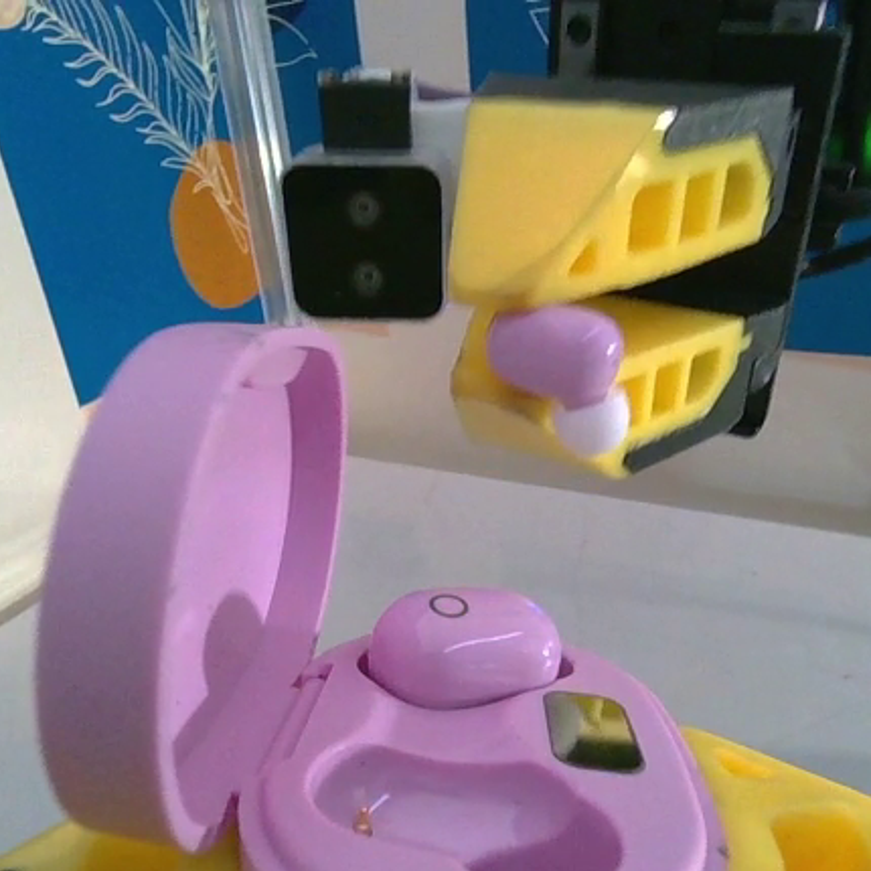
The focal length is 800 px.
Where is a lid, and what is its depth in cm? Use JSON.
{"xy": [138, 632], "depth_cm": 5.0}
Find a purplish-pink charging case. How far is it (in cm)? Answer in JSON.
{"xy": [193, 720], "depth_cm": 7.2}
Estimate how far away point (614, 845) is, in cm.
6.2
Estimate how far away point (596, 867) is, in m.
0.06
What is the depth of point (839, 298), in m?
0.65
